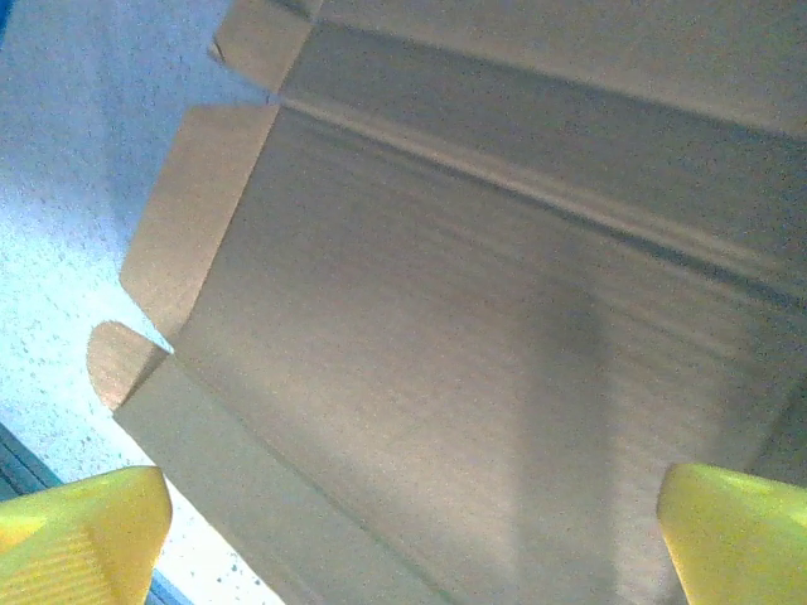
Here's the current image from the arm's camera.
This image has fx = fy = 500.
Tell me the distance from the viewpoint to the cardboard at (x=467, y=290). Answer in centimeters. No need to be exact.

21 cm

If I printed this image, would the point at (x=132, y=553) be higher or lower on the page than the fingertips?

lower

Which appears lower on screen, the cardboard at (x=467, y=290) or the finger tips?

the finger tips

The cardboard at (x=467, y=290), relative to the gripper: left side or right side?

right

